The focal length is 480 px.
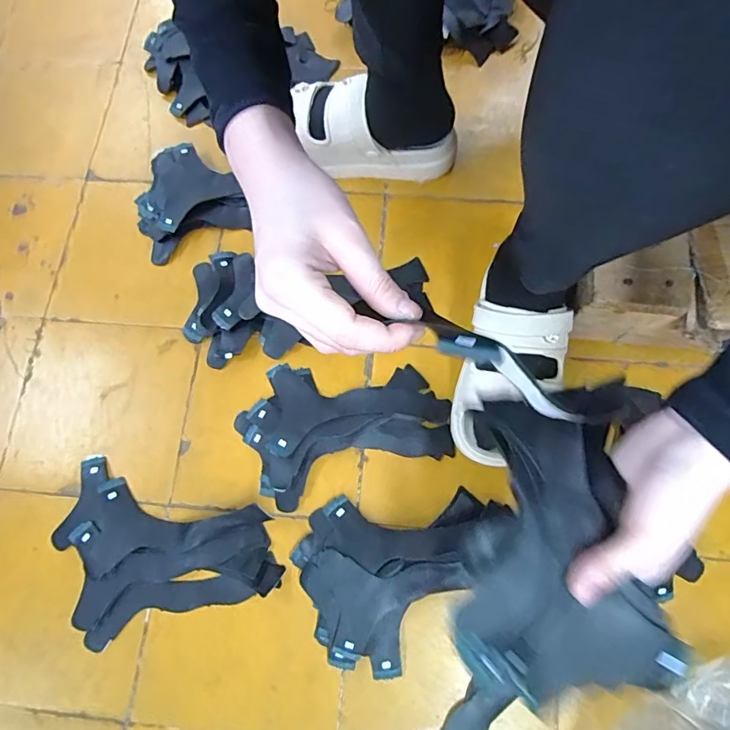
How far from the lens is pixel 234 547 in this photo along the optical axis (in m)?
0.489

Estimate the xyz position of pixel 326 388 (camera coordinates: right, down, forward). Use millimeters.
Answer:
(-44, 27, 549)

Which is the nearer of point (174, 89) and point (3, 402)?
point (3, 402)

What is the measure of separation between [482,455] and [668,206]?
0.301 meters

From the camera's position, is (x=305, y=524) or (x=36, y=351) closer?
(x=305, y=524)

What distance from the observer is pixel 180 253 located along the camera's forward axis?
23.20 inches

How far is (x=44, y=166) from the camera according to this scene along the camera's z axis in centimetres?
64.2

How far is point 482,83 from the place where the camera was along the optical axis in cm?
64.8

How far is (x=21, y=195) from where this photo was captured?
62.3 centimetres

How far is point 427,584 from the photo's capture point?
18.09 inches

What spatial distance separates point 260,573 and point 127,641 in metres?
0.146

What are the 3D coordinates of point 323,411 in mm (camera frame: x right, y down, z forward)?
(-45, 51, 525)

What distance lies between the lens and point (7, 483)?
52.3 centimetres

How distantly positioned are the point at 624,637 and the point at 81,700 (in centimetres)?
48.8

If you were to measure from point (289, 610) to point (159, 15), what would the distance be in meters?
0.824

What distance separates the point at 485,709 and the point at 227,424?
37.4cm

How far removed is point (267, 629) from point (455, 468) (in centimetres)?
24.4

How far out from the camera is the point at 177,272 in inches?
22.92

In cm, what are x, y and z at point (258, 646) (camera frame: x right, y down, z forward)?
(-10.2, 26.9, 46.2)

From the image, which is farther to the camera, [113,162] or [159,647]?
[113,162]

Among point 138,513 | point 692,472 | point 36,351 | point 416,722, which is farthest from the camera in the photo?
point 36,351

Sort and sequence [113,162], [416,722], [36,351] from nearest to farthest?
[416,722] < [36,351] < [113,162]

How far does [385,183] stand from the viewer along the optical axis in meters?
0.609
